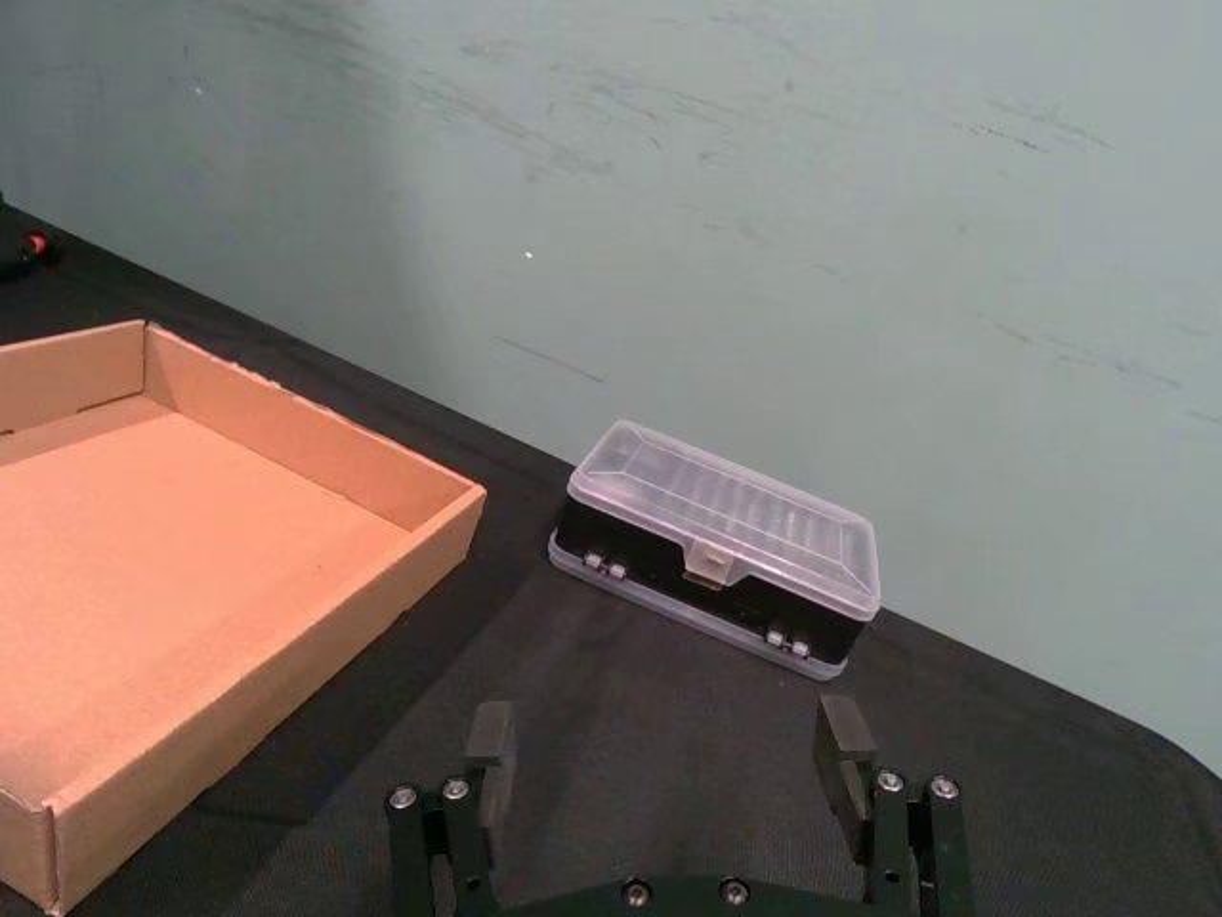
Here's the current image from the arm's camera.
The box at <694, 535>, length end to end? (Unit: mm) 153 millimeters.
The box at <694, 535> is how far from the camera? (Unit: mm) 352 millimeters.
